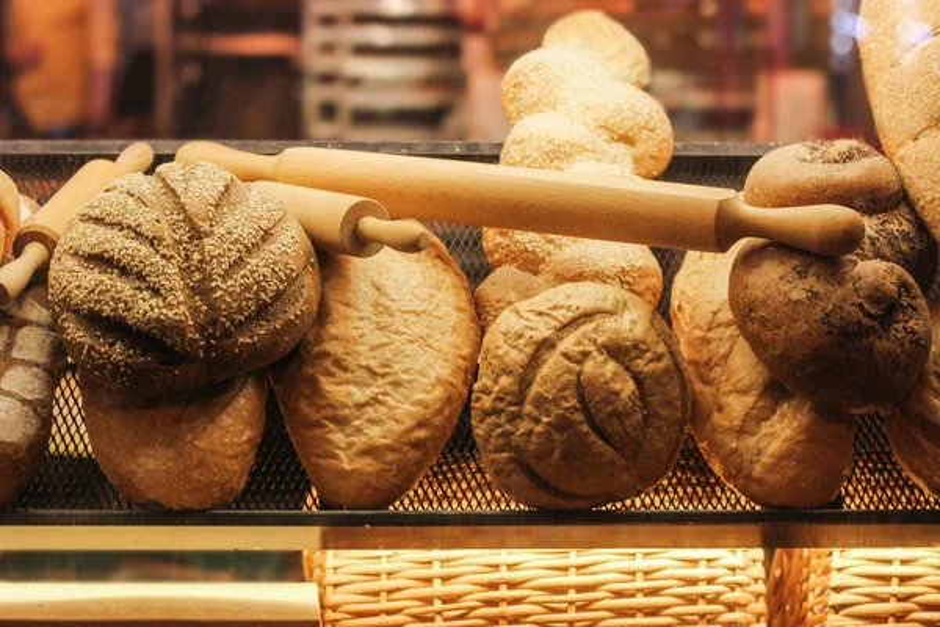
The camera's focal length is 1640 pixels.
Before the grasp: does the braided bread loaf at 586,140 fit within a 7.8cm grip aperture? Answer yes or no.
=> No.
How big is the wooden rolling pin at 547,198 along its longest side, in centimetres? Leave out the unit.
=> 54
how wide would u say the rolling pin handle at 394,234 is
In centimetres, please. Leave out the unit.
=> 2
